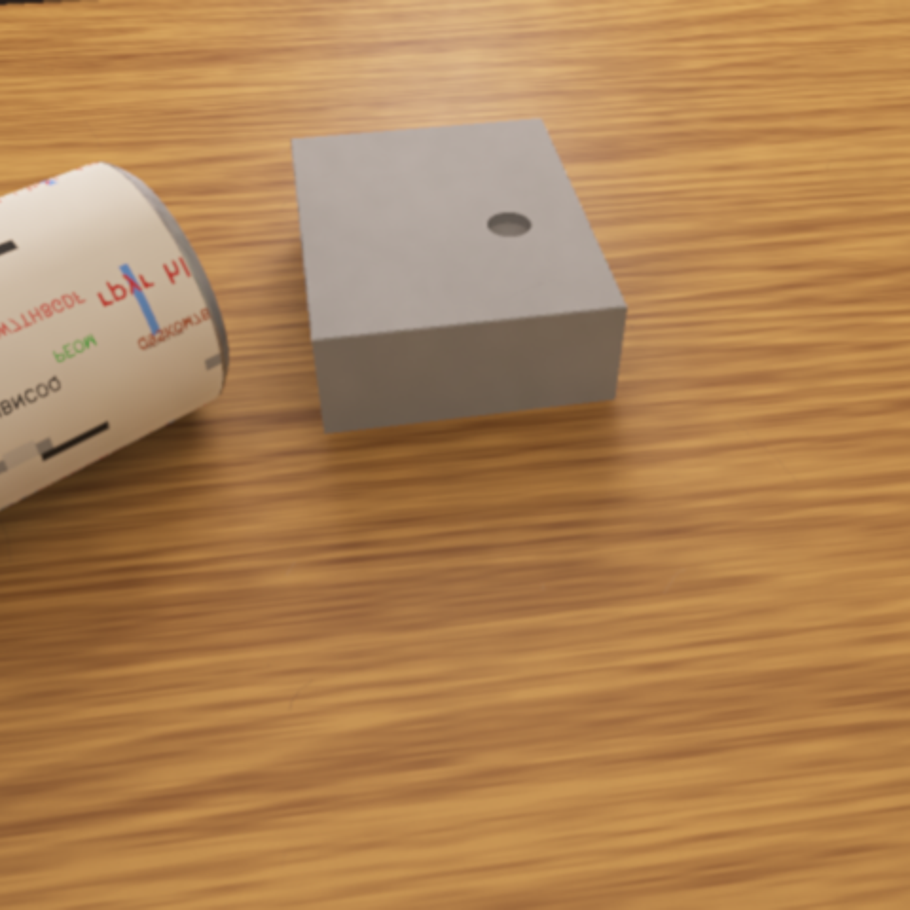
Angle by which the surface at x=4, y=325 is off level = 44 degrees
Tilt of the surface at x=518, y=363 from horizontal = 90 degrees
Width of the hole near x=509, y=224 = 1.4 centimeters
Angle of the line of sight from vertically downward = 44 degrees
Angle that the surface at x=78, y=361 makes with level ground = 68 degrees
